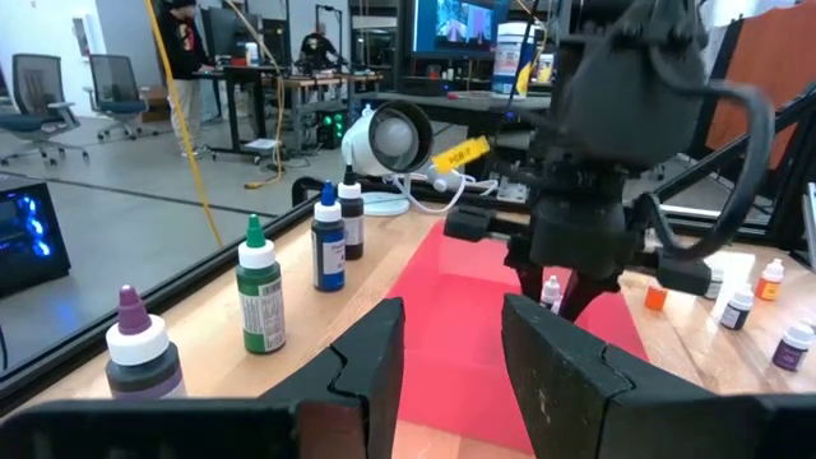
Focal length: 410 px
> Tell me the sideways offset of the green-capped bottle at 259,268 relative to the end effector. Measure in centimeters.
12.9 cm to the left
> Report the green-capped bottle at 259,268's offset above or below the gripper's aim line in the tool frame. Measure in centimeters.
7.8 cm down
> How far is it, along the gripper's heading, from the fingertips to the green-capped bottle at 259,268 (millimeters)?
194 mm
